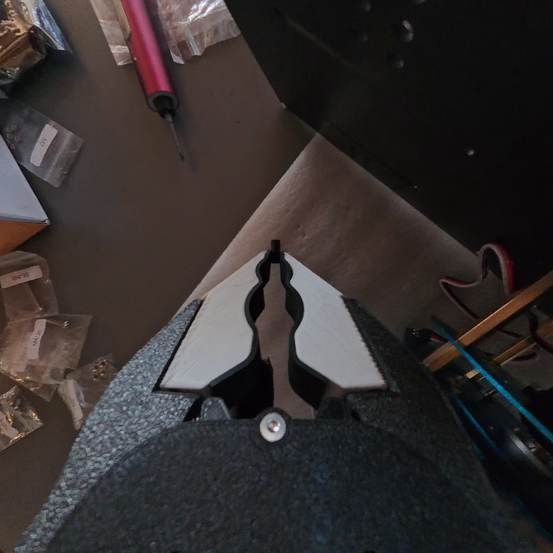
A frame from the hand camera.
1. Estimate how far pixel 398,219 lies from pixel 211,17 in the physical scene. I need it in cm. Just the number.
18.1
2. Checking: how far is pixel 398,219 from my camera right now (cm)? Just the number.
15.1
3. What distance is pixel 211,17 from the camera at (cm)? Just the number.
15.3
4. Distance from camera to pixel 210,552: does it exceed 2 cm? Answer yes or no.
Yes
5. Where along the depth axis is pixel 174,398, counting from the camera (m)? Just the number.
0.061
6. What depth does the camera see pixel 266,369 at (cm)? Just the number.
16.9
